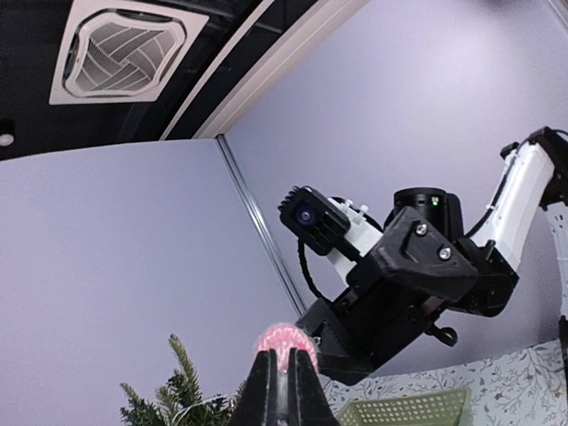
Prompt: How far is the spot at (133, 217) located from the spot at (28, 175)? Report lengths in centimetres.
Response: 31.0

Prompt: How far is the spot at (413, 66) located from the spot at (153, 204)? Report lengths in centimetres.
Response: 76.3

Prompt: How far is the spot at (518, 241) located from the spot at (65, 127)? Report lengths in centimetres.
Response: 338.0

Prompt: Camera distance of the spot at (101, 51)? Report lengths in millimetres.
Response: 1515

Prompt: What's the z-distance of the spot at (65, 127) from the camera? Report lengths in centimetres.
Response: 243.9

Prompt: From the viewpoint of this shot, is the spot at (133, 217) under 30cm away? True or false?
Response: false

